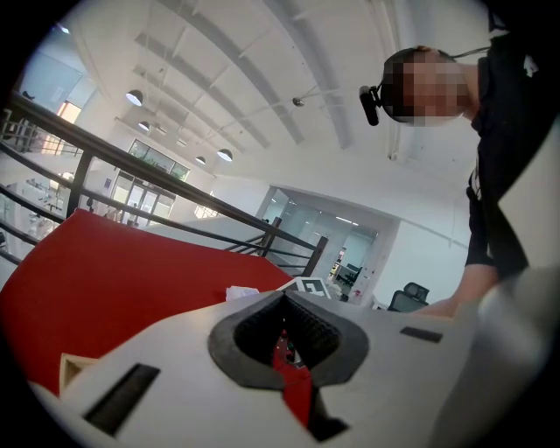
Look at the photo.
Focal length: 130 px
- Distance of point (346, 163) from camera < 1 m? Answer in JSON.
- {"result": false}
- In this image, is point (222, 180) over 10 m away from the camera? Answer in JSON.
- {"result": false}
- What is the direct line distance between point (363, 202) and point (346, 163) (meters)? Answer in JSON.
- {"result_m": 1.15}
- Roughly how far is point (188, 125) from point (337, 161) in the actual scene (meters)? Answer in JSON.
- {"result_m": 6.76}
